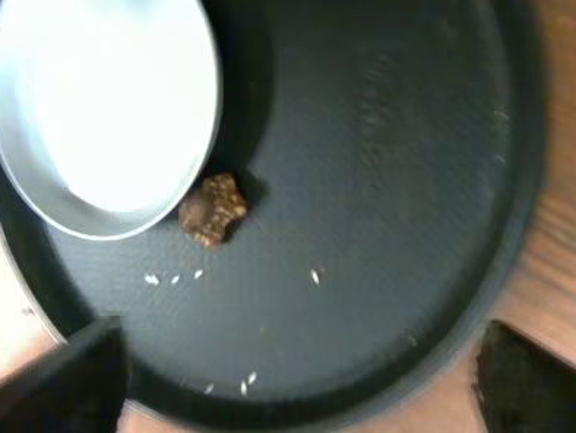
Input: For the fingertips to meet the round black tray seen at (367,0), what sideways, vertical and forward/back shift is required? Give it in m.
Output: Right by 0.032 metres, up by 0.049 metres, forward by 0.182 metres.
